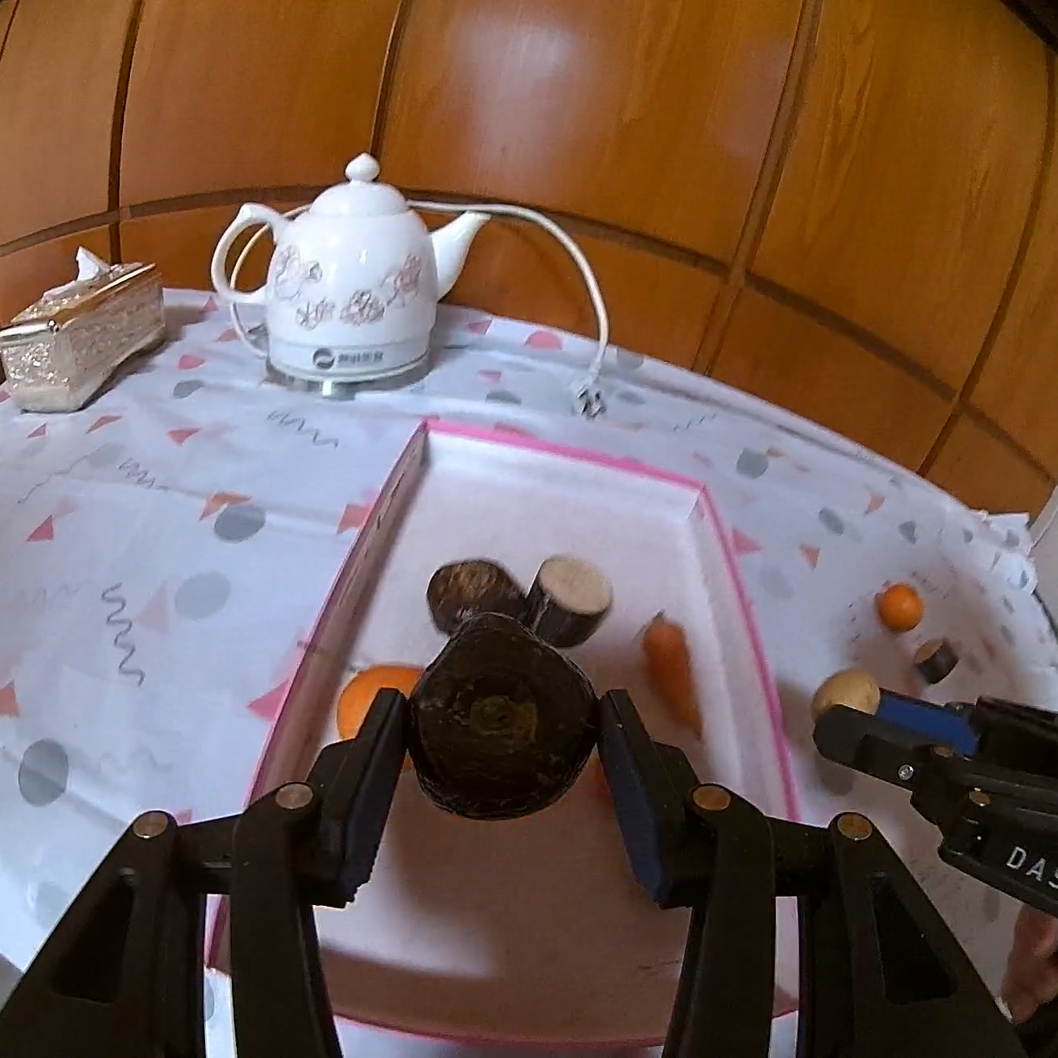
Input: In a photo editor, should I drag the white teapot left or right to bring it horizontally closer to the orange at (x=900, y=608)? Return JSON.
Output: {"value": "right"}
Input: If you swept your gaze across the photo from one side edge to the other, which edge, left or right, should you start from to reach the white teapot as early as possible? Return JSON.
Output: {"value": "left"}
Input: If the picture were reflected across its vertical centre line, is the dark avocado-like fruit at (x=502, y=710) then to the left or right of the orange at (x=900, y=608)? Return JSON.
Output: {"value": "right"}
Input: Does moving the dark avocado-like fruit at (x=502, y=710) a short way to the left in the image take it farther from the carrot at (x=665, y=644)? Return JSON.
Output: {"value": "yes"}
